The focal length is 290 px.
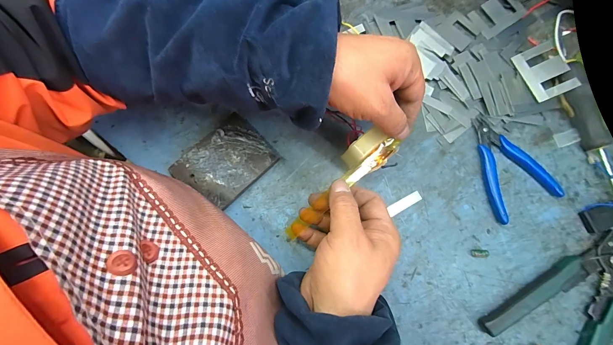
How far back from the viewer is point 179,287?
19.4cm

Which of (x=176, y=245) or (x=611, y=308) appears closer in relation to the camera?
(x=176, y=245)

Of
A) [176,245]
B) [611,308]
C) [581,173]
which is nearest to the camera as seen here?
[176,245]

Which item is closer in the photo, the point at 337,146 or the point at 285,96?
the point at 285,96

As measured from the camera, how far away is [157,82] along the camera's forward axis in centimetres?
23.8

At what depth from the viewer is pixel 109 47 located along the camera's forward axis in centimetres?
22.4

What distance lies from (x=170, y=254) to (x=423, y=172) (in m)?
0.282

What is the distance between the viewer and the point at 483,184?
34.1cm

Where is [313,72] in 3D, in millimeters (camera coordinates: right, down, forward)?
(5, -70, 203)

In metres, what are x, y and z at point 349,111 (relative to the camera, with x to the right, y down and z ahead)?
(0.036, -0.051, 0.239)

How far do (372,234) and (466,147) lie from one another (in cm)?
18.7

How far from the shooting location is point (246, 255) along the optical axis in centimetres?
24.2

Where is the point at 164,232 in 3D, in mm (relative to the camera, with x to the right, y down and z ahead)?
(-106, 44, 214)

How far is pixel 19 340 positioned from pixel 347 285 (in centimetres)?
18.2

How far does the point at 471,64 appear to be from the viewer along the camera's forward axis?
36.0 centimetres

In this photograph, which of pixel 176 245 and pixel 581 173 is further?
pixel 581 173

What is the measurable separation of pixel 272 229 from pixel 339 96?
0.583 feet

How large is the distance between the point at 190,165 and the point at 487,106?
1.199ft

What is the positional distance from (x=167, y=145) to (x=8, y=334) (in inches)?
11.06

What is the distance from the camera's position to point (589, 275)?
0.311 m

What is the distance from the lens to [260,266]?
9.86 inches

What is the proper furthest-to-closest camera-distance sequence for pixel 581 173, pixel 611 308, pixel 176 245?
pixel 581 173
pixel 611 308
pixel 176 245

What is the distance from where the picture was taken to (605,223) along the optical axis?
319 mm
